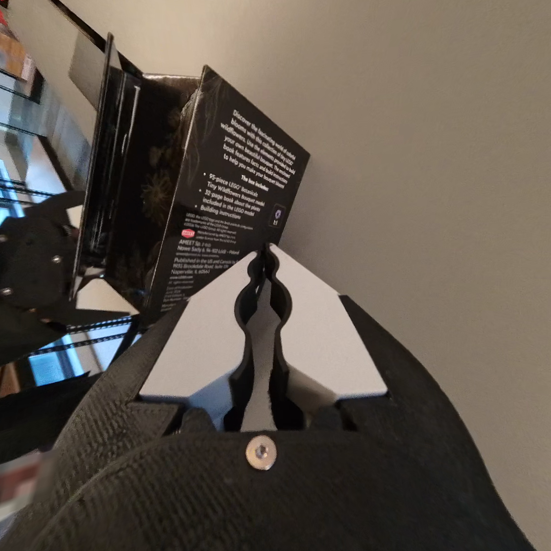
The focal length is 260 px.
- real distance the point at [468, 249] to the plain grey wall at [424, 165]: 58 millimeters
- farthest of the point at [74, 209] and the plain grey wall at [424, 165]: The point at [74, 209]
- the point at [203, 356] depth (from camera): 74 millimeters
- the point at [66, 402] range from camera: 474 millimeters
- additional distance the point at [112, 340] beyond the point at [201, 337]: 1642 millimeters
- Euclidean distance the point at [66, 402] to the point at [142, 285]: 521 millimeters
